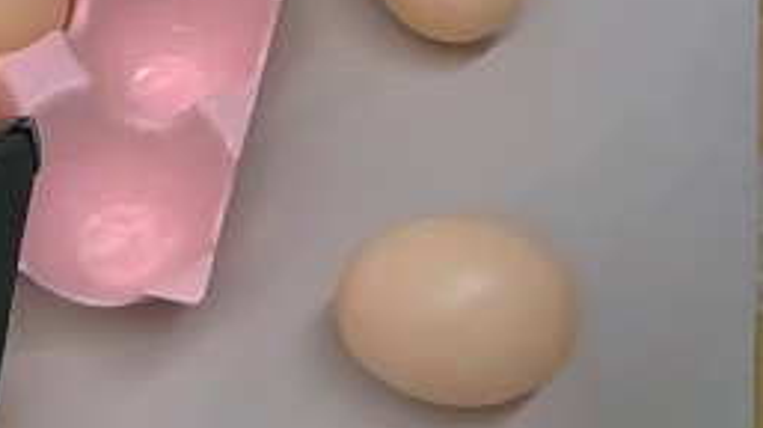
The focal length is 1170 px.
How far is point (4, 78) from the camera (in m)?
0.25
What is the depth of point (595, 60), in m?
0.31
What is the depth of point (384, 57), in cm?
30.3
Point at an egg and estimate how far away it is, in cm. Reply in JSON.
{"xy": [455, 310], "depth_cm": 22.1}
